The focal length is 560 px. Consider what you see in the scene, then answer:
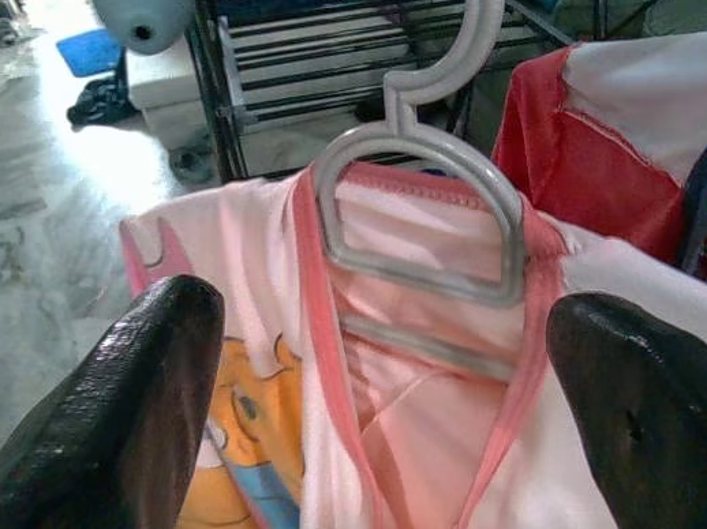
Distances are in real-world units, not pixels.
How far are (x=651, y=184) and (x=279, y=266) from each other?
0.222 metres

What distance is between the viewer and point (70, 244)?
1.342 metres

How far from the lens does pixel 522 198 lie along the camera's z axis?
0.570 ft

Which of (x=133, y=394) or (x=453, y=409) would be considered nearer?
(x=133, y=394)

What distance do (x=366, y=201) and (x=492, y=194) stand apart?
50 mm

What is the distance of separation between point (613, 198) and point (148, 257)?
28.0 centimetres

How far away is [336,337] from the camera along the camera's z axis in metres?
0.248

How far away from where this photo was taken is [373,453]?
0.302m

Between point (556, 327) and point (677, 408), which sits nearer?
point (677, 408)

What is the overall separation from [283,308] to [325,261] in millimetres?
39

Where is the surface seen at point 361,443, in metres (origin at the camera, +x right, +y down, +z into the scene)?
(0.004, 0.094, 0.289)

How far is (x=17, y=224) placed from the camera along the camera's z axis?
141.0 cm

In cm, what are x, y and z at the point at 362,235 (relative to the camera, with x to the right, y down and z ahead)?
(0.3, -1.1, 21.5)

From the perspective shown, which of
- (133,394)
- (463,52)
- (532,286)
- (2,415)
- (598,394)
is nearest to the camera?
(133,394)

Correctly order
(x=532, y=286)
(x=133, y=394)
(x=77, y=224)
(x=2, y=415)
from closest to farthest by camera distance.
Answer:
1. (x=133, y=394)
2. (x=532, y=286)
3. (x=2, y=415)
4. (x=77, y=224)

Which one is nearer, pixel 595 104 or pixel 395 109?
pixel 395 109

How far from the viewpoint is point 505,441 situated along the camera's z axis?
0.242m

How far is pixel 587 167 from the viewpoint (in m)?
0.354

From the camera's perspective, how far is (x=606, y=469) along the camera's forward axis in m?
0.082

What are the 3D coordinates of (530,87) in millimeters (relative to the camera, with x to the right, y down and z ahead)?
(115, -115, 361)

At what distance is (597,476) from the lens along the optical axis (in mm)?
85

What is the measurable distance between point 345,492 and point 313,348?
101mm

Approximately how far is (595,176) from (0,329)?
121.2 cm
